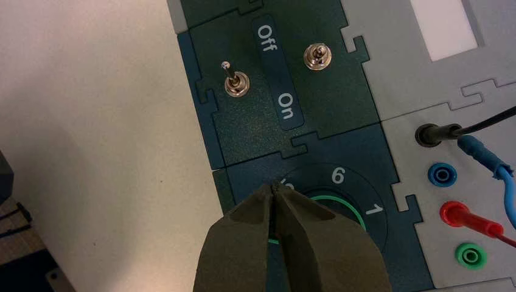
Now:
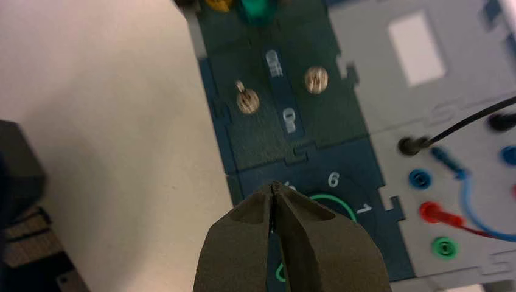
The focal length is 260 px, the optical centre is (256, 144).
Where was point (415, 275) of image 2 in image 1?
[435, 287]
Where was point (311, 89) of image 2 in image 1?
[312, 66]
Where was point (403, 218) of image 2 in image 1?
[420, 221]
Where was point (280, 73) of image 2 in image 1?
[274, 49]
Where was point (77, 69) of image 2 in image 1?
[50, 51]
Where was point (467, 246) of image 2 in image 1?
[497, 254]
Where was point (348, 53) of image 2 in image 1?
[357, 24]
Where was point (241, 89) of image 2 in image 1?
[228, 69]
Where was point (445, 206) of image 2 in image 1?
[472, 207]
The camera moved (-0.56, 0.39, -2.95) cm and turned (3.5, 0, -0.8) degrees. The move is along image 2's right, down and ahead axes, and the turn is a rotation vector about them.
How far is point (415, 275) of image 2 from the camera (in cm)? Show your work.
Same point in image 1: (435, 287)
Lens distortion: small
With the camera's turn undone = (435, 287) rotated by (-3.5, 0, 0.8) degrees = (439, 311)
Shift in y = 311 − 275 = 36 px
Pixels from centre = 311 − 144 = 167 px
Depth = (focal length × move down − pixels from centre × move ahead) ÷ shift = (260 × 0.39 − 167 × (-2.95)) ÷ 36 = (101.4 − (-492.65)) ÷ 36 = 594.05 ÷ 36 = 16.5 cm
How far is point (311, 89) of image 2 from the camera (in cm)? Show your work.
Same point in image 1: (312, 66)
Lens distortion: small
With the camera's turn undone = (312, 66) rotated by (-3.5, 0, 0.8) degrees = (312, 84)
Shift in y = 84 − 89 = -5 px, too small to triangulate
Depth ≈ 19.1 cm
